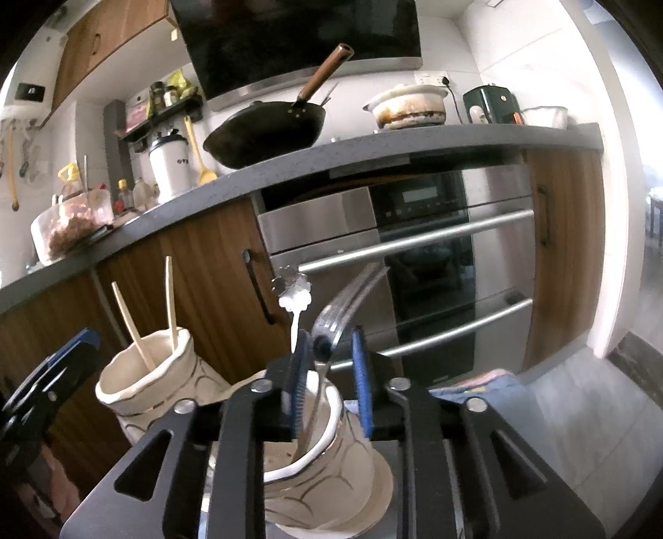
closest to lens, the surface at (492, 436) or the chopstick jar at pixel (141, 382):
The surface at (492, 436)
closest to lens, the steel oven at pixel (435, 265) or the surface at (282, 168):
The surface at (282, 168)
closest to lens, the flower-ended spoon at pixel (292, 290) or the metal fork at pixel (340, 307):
The metal fork
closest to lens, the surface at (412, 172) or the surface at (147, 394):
The surface at (147, 394)
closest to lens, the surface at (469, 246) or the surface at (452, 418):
The surface at (452, 418)
